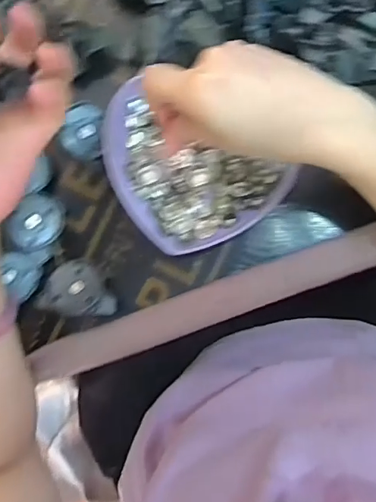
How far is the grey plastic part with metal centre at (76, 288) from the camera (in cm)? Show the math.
Endpoints: (34, 302), (117, 301)
Actual size ≈ 6.6 cm
Apparent size = sqrt((117 - 34)^2 + (302 - 301)^2) = 83 px
Focal length ≈ 510 px
Depth = focal length * actual size / apparent size = 510 * 6.6 / 83 = 40.6 cm
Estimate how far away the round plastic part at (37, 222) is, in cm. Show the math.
Endpoints: (3, 224), (65, 224)
Actual size ≈ 5.0 cm
Apparent size = 65 - 3 = 62 px
Depth = focal length * actual size / apparent size = 510 * 5.0 / 62 = 41.1 cm
